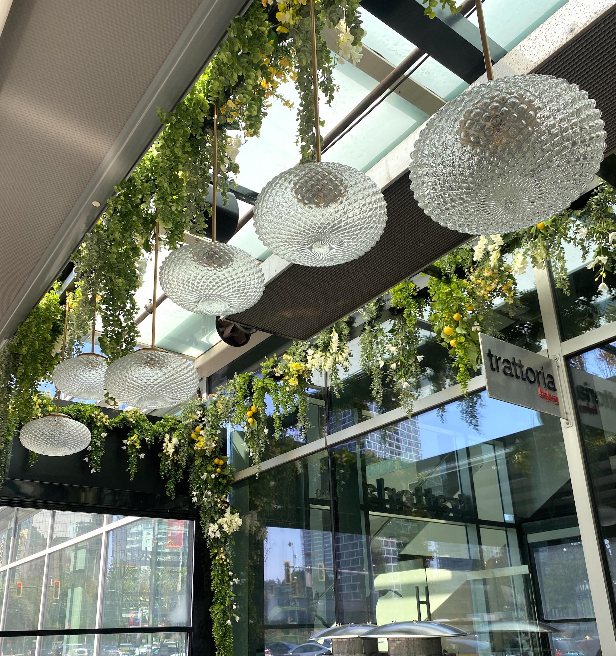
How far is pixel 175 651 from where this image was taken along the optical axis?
6.54 metres

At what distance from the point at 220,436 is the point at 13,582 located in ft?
8.62

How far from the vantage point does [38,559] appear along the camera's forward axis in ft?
20.8

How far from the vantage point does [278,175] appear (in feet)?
5.65

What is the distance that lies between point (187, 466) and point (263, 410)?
1693 mm

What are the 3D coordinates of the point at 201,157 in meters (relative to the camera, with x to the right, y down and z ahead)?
(-0.46, -0.74, 2.55)

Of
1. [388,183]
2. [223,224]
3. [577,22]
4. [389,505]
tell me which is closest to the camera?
[577,22]

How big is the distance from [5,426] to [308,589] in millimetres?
2998

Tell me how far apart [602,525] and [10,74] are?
3649 millimetres

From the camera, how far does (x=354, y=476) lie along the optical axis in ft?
17.0

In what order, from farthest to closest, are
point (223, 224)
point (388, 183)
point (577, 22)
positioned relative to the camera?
point (223, 224) > point (388, 183) > point (577, 22)

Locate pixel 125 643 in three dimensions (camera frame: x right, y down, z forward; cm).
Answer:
(-197, 339, 637)

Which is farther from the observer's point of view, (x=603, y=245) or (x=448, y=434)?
(x=448, y=434)

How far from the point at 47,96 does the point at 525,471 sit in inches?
135

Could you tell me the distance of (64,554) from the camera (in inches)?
253

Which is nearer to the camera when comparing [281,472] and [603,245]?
[603,245]

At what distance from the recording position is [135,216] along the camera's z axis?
298 cm

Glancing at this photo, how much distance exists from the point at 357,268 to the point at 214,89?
171cm

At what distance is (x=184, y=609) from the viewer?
6.72 meters

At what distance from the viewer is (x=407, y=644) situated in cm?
360

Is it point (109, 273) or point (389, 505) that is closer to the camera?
point (109, 273)

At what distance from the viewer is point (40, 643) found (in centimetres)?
600

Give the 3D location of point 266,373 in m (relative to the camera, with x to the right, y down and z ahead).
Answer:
(-0.43, 0.46, 6.02)
